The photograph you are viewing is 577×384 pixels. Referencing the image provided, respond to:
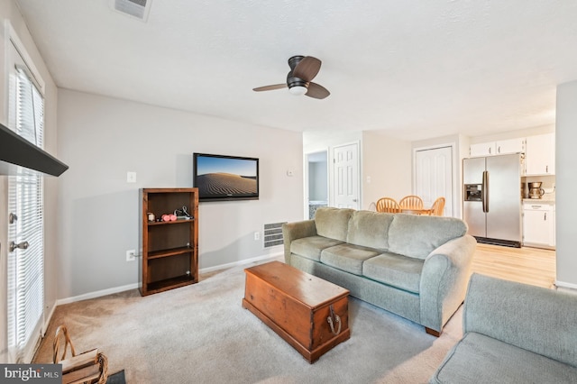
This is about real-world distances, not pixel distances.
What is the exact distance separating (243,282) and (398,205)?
3.48 metres

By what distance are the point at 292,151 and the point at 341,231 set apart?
1842 mm

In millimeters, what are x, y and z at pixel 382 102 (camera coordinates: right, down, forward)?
(1161, -1106, 3119)

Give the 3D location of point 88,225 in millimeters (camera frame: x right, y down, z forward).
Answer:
(-2116, 358, 2682)

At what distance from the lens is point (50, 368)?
1009mm

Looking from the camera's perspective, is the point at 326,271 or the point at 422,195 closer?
the point at 326,271

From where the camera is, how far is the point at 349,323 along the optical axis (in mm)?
2115

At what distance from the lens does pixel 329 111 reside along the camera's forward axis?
11.3 feet

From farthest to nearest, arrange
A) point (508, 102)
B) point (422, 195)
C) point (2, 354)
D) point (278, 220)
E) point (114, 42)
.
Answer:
1. point (422, 195)
2. point (278, 220)
3. point (508, 102)
4. point (114, 42)
5. point (2, 354)

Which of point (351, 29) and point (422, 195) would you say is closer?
point (351, 29)

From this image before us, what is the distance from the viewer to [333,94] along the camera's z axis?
283 cm

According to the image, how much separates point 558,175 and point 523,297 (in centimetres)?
248

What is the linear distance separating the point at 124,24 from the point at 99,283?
2548 mm

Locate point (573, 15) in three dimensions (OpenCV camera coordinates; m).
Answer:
(1.77, -1.10, 1.57)

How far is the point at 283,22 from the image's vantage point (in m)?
1.61

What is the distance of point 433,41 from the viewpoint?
71.4 inches

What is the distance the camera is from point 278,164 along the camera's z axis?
4.28 m

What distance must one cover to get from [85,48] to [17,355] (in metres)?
2.07

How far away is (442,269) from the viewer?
1.86 meters

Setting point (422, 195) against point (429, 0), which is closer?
point (429, 0)

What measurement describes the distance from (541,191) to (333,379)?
18.5 ft

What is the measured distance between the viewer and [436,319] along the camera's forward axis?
188 centimetres

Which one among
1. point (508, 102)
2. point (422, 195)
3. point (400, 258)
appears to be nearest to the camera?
point (400, 258)
